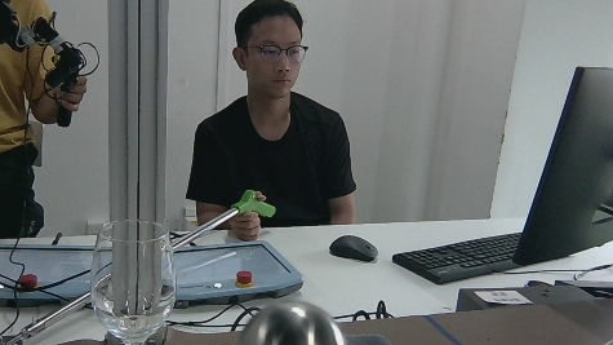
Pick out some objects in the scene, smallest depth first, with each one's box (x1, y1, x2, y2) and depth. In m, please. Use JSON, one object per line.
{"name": "red button", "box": [18, 274, 37, 289], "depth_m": 1.028}
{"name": "red button", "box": [236, 270, 253, 287], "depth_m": 1.089}
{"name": "black keyboard", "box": [392, 233, 521, 284], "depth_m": 1.325}
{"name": "black computer mouse", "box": [329, 235, 378, 262], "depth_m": 1.336}

